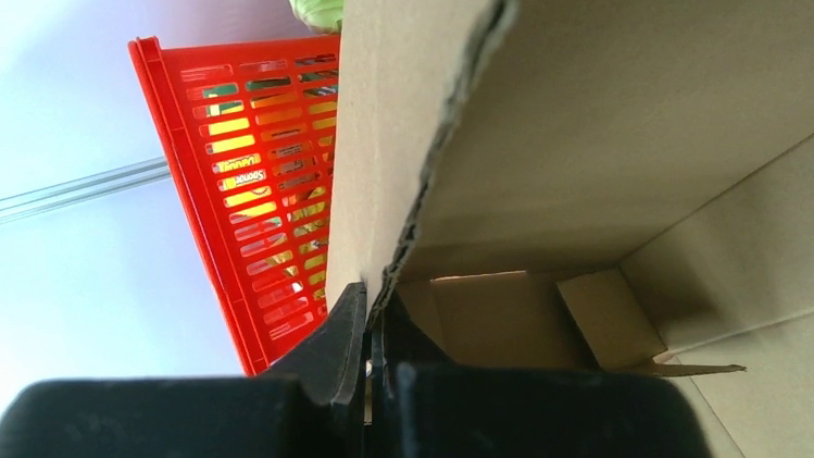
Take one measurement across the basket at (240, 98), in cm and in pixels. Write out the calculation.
True size ≈ 26.9 cm
Opposite edges: (234, 45), (237, 349)
Apparent size = √((237 − 234)² + (349 − 45)²) = 304 px
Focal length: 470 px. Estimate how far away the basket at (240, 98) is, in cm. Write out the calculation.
Distance = focal length × true size / apparent size = 470 × 26.9 / 304 = 41.6 cm
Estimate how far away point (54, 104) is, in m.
0.650
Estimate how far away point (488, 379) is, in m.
0.034
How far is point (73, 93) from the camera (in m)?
0.643
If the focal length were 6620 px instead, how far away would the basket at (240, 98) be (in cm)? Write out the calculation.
Distance = focal length × true size / apparent size = 6620 × 26.9 / 304 = 585.8 cm
